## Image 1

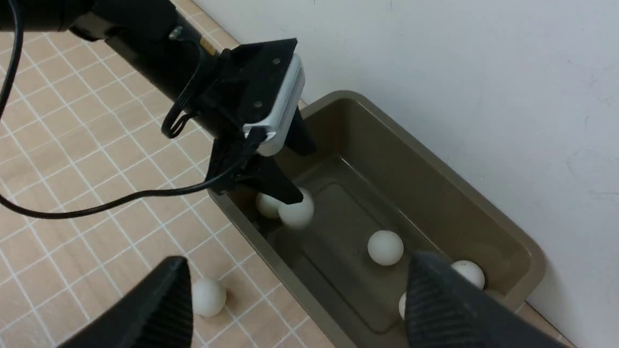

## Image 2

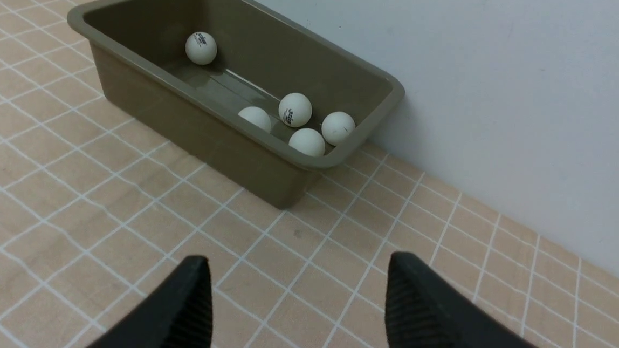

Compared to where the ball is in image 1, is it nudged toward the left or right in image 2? left
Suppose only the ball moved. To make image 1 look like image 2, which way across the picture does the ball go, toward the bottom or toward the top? toward the top
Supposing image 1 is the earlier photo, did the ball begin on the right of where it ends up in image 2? yes
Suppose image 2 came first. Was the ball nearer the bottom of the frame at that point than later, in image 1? no
